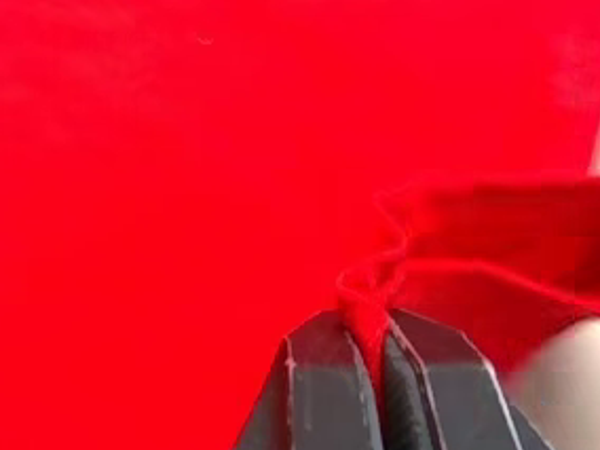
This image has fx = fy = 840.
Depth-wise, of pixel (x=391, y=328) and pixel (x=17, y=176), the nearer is pixel (x=391, y=328).
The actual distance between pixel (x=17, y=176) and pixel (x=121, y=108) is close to 2.7 centimeters.
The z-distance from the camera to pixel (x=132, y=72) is 19.0 centimeters.
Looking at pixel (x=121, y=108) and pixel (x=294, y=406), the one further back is pixel (x=121, y=108).
